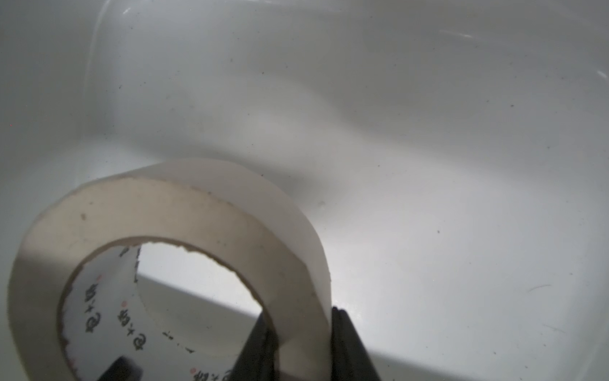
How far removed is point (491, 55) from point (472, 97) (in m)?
0.029

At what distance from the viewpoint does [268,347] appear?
7.5 cm

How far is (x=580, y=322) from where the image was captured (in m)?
0.186

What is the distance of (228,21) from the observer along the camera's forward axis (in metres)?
0.192

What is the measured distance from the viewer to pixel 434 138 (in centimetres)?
18.3

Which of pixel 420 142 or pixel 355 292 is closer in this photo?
pixel 420 142

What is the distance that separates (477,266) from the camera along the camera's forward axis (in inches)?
7.55

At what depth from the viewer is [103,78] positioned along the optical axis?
213 millimetres

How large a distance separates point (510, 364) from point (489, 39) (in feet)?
0.775

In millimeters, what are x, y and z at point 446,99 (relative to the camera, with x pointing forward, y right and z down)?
(179, 105, -63)

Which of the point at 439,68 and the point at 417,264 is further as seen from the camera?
the point at 417,264

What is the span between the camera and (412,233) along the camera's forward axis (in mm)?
195

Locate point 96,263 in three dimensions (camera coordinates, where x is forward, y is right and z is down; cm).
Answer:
(9.2, -7.7, 2.5)

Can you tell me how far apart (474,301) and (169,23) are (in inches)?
12.82

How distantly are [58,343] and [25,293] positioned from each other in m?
0.020

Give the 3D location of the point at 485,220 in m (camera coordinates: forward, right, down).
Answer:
(0.186, 0.139, 0.021)

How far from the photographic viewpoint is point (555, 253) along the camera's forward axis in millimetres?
183

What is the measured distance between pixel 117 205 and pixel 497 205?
23.1cm

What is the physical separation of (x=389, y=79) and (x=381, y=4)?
0.157 ft

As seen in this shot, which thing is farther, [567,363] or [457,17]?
[567,363]

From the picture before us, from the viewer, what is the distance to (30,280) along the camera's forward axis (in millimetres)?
87
